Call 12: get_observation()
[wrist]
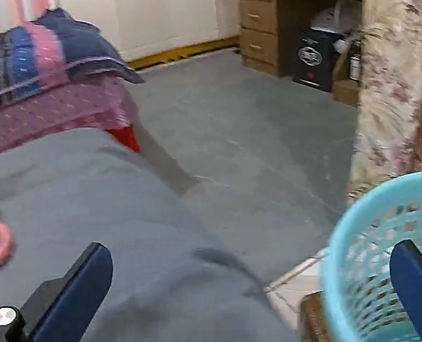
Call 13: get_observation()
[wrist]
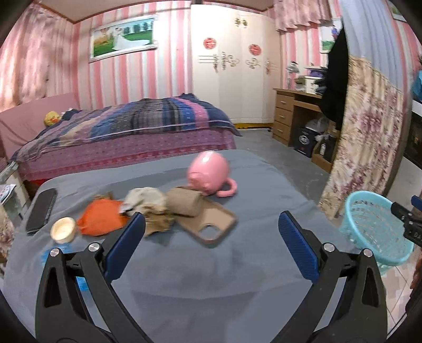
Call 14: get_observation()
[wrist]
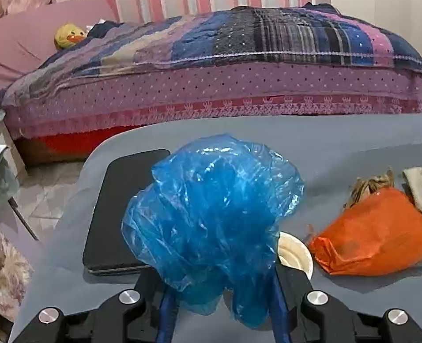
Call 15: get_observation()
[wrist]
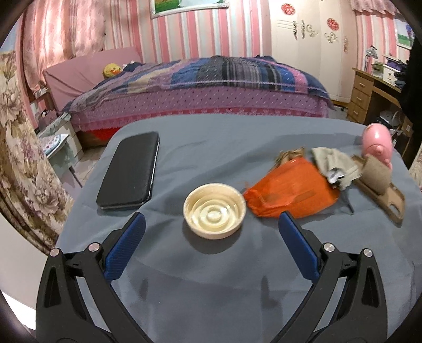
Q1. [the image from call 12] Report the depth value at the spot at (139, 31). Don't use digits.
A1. Two hundred twenty-nine centimetres

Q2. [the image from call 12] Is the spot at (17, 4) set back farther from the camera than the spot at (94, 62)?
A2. Yes

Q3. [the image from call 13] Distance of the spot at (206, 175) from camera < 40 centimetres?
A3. Yes

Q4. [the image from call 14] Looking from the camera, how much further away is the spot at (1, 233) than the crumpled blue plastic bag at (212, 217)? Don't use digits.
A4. Forty-eight centimetres

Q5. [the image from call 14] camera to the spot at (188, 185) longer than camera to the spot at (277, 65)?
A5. No

